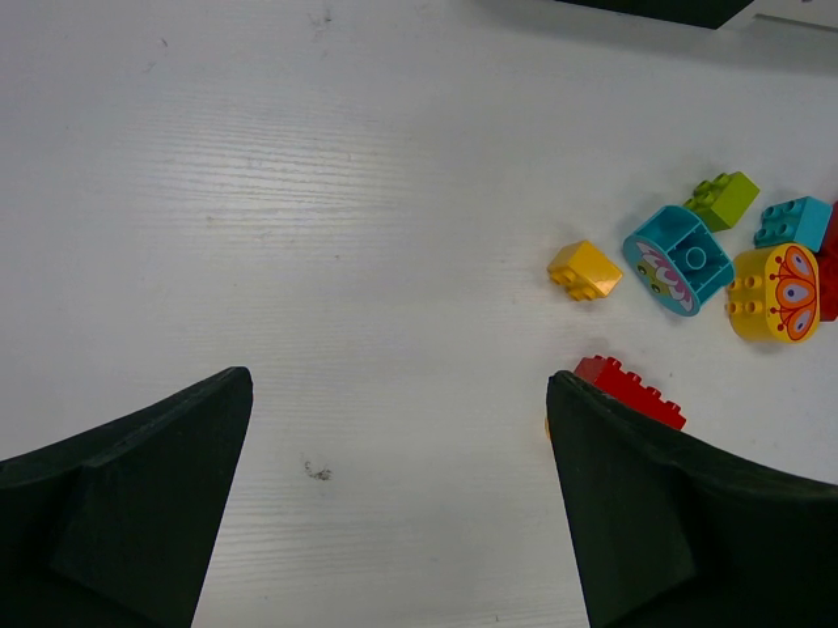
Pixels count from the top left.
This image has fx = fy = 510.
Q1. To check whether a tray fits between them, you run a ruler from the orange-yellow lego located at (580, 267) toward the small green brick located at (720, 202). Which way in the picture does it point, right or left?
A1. Right

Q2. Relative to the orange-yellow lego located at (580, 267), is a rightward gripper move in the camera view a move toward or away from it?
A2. Toward

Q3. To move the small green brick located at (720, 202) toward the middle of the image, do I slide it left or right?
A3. Left

